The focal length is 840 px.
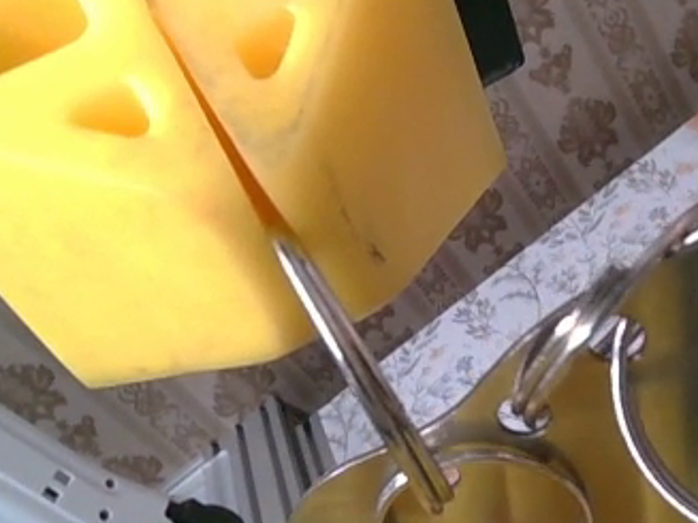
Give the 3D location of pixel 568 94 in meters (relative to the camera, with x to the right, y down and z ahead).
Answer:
(0.211, -0.160, 0.793)

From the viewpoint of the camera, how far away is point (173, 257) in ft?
0.208

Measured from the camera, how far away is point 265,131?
0.060m

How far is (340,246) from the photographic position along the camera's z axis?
0.061 metres

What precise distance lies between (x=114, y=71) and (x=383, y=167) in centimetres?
2.1

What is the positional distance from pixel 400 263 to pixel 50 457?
436mm

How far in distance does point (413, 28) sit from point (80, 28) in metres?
0.028

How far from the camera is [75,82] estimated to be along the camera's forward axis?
66 millimetres

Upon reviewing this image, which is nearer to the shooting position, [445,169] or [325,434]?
[445,169]

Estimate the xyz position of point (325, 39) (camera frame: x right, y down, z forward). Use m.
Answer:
(-0.001, -0.016, 0.063)

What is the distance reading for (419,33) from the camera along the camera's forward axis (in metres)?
0.073

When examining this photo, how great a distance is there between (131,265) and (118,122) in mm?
11

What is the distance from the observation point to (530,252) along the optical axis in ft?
2.434

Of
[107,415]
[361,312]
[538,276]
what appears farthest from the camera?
[107,415]

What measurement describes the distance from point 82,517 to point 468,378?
12.44 inches

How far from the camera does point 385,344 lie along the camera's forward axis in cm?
84.1

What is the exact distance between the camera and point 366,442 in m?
0.685

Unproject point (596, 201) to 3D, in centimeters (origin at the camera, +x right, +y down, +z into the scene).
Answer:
(22.4, -5.4, 73.7)

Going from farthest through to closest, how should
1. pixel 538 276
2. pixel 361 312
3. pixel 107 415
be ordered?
1. pixel 107 415
2. pixel 538 276
3. pixel 361 312

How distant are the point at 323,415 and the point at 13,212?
0.705 m

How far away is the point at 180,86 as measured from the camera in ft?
0.209

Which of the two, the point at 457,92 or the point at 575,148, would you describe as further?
the point at 575,148

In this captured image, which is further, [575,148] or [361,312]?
[575,148]
